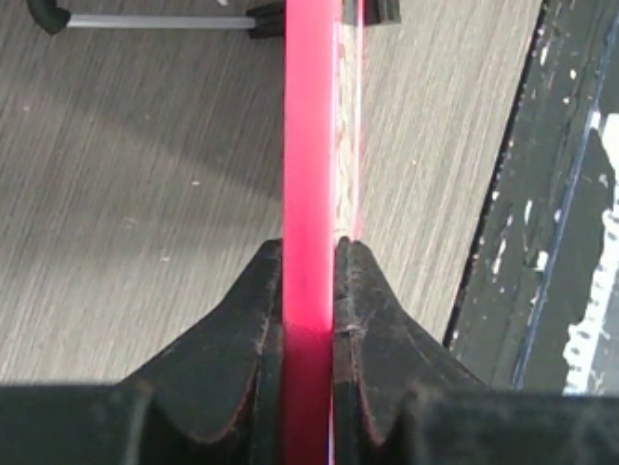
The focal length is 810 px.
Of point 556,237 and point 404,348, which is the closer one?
point 404,348

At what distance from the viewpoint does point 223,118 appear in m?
0.35

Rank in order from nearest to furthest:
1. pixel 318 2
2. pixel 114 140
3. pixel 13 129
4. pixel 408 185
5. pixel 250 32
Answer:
pixel 318 2, pixel 13 129, pixel 114 140, pixel 250 32, pixel 408 185

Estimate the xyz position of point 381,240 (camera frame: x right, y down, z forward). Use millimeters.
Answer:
(37, 4, 413)

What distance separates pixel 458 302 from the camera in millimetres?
451

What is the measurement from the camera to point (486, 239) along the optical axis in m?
0.46

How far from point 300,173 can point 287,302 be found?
15 mm

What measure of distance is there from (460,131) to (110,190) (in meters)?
0.20

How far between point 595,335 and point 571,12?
0.675 feet

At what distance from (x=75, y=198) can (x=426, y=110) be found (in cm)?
19.0

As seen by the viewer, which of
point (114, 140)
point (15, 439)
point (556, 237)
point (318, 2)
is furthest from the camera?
point (556, 237)

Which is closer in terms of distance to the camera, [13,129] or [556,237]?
[13,129]

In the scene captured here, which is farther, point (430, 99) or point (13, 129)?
point (430, 99)

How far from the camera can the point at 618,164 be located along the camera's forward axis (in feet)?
1.68

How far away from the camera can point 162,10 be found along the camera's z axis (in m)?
0.33

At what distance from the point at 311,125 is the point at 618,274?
47.9cm

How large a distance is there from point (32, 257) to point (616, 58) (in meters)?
0.37

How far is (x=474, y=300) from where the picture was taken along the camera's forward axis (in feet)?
1.50

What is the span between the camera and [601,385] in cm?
53.1

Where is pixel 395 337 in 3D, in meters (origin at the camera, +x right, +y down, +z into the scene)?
(0.010, 0.012, 0.097)

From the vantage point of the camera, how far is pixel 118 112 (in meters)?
0.32

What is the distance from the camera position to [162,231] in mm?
344

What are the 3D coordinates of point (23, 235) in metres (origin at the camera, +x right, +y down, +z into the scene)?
(-0.110, 0.001, 0.311)
